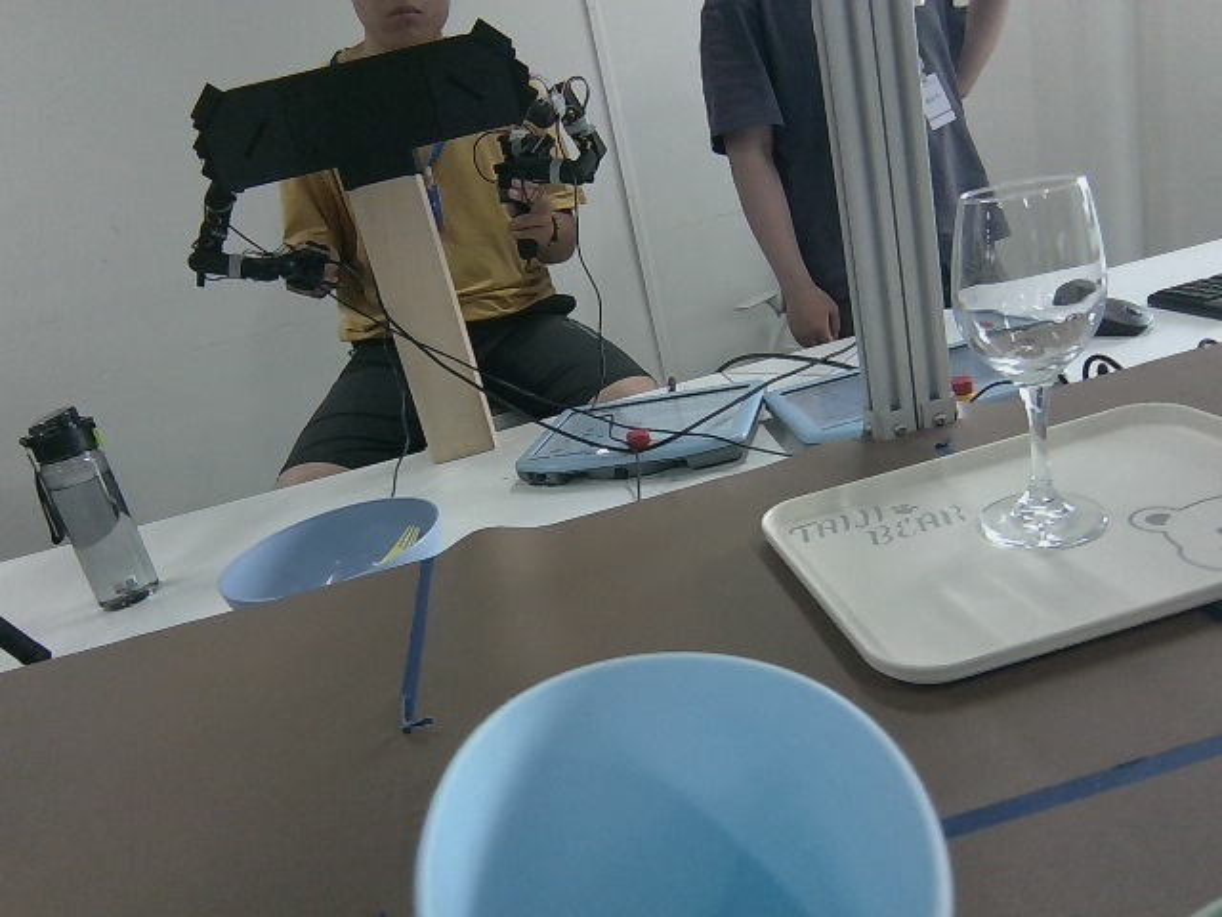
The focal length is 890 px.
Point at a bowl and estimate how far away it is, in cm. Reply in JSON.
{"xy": [371, 535], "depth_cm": 86.8}
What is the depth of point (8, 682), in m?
0.657
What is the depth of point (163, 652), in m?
0.646
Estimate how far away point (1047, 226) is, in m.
0.447
